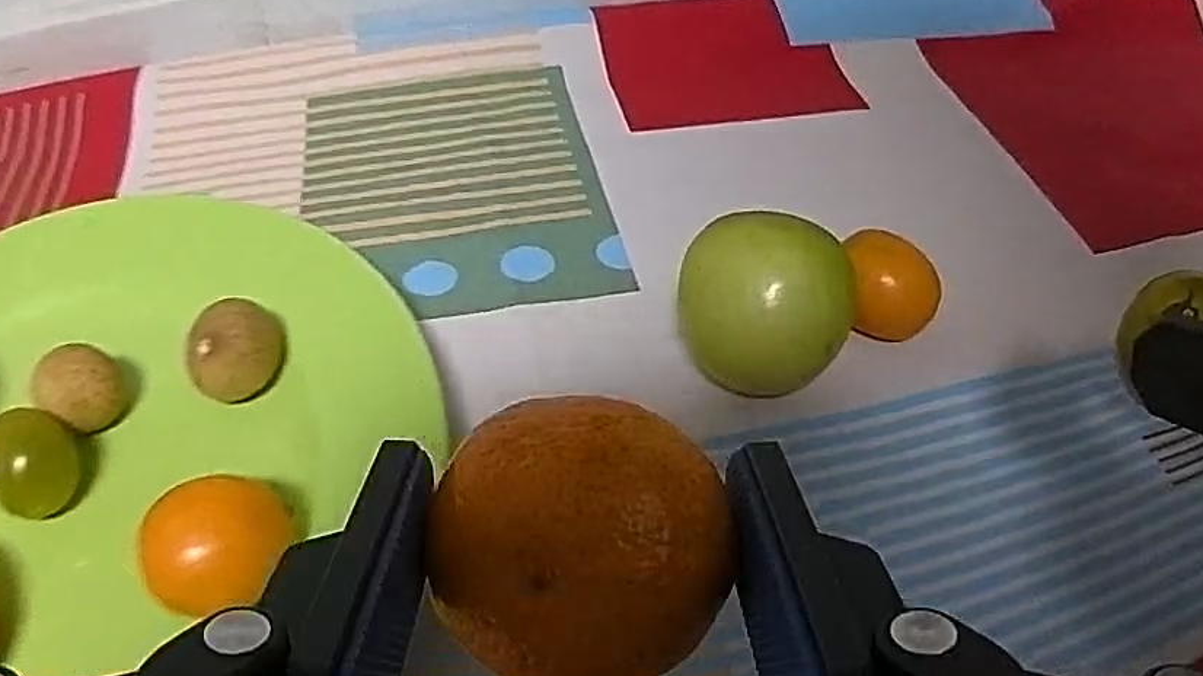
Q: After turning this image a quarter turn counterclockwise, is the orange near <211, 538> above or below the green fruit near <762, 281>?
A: below
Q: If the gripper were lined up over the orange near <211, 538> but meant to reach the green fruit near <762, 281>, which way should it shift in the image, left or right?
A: right
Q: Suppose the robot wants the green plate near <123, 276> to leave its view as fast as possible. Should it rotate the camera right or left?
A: right
